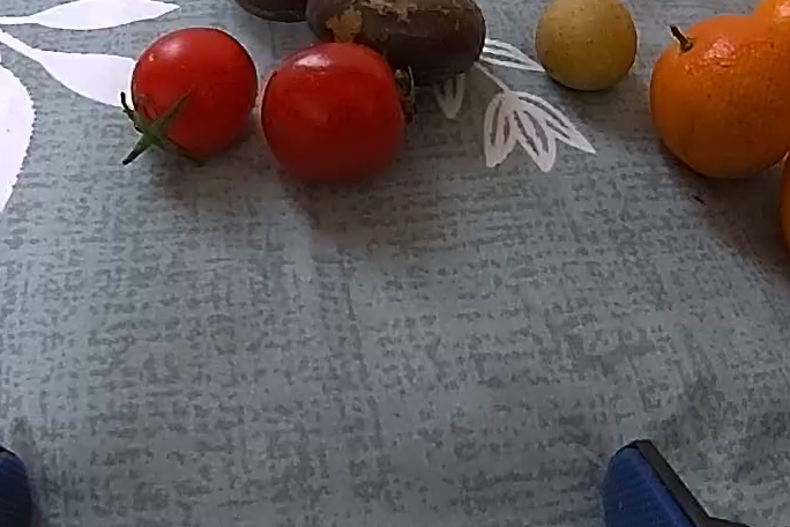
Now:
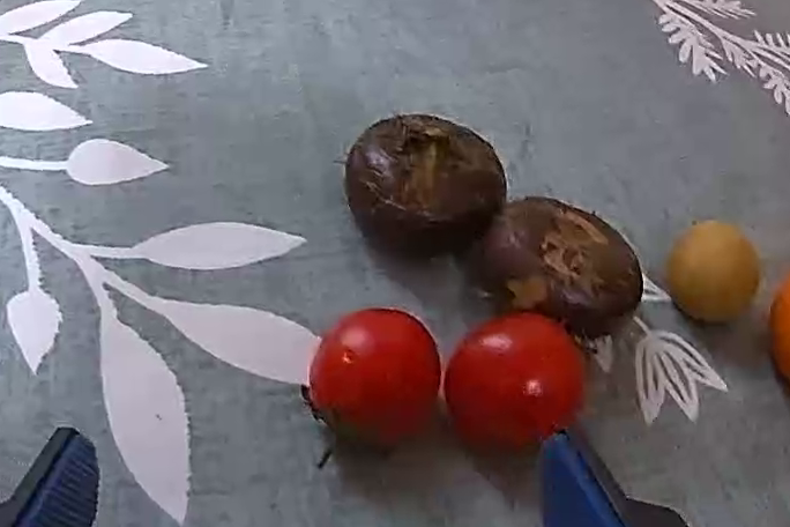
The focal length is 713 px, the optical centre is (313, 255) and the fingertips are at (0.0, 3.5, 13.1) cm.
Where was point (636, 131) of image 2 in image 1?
out of view
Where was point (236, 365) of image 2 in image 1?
[87, 96]
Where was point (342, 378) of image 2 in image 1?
[149, 80]
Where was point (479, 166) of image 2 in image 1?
out of view
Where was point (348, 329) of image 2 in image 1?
[165, 42]
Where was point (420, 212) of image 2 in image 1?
out of view
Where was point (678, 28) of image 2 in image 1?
out of view
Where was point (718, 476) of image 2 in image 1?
[573, 229]
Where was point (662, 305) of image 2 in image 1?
[531, 73]
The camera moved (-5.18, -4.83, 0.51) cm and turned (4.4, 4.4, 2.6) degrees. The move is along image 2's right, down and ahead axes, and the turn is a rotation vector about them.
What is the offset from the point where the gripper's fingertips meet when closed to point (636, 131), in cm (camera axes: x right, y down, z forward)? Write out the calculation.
In image 1: out of view, so can't triangulate
Depth by eye: about 21.4 cm
Right of the camera: about 10.6 cm
Down from the camera: about -4.1 cm
Offset = (right, down, depth) - fingertips = (10.6, -4.1, 21.4) - (0.0, 3.5, 13.1) = (10.6, -7.6, 8.3) cm
Would closing now pinch that exact spot? no
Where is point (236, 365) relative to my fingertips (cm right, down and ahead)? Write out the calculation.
In image 1: (87, 96)
Lens distortion: small
Without the rotation = (87, 96) rotated by (-4.4, -4.4, -2.6) degrees = (23, 161)
Shift in x = 23 - 236 = -213 px
Pixels from centre = 23 - 313 = -290 px
Depth = (focal length * move right - pixels from centre * move ahead) / shift = (713 * (-5.18) - (-290) * 0.51) / (-213) = (-3693.34 - (-147.9)) / (-213) = -3545.44 / (-213) = 16.6 cm
Right of the camera = (x - centre x) * depth / focal length = (236 - 313) * 16.6 / 713 = -1.8 cm
Down from the camera = (y - centre y) * depth / focal length = (365 - 255) * 16.6 / 713 = 2.6 cm
Offset = (right, down, depth) - fingertips = (-1.8, 2.6, 16.6) - (0.0, 3.5, 13.1) = (-1.8, -0.9, 3.5) cm
Would closing now pinch that exact spot? no
